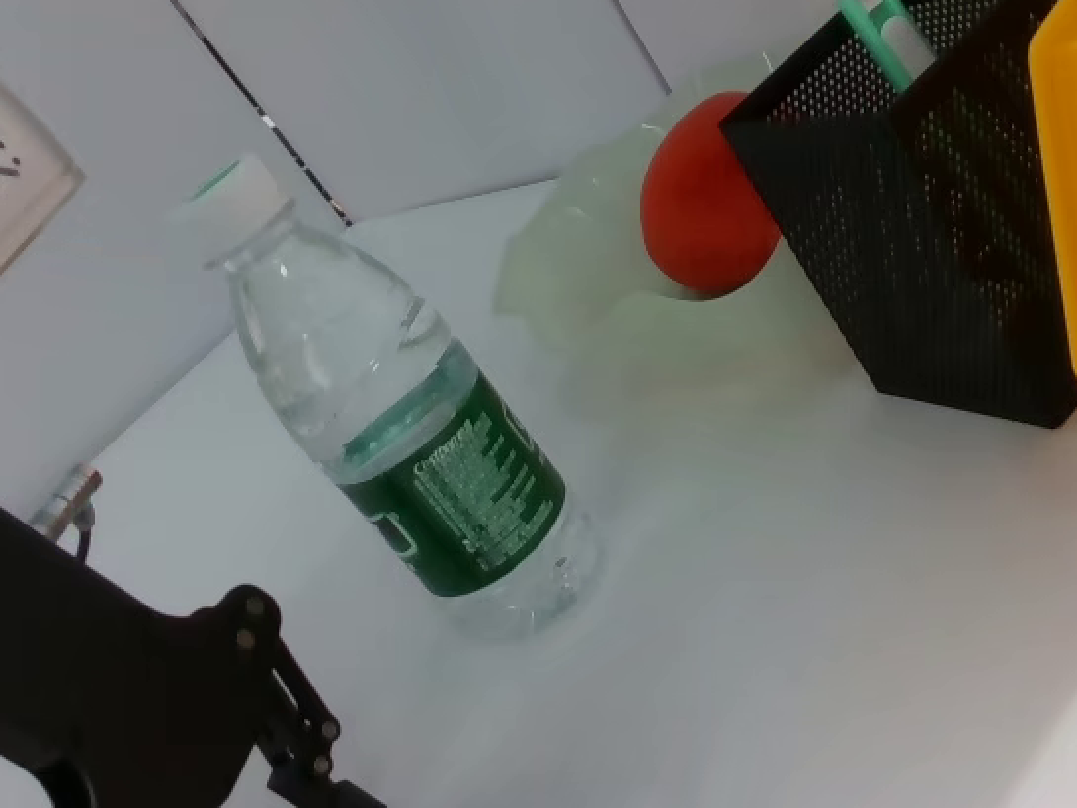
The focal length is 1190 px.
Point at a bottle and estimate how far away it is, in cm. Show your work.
Position in the image: (398, 423)
Edge pixels: (202, 186), (564, 607)
Apparent size = sqrt((564 - 202)^2 + (607 - 186)^2) = 555 px
Actual size ≈ 17.7 cm
Distance from the camera = focal length * actual size / apparent size = 1190 * 17.7 / 555 = 38.0 cm
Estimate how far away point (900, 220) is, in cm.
31.9
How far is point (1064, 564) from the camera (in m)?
0.298
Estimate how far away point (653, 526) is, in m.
0.409
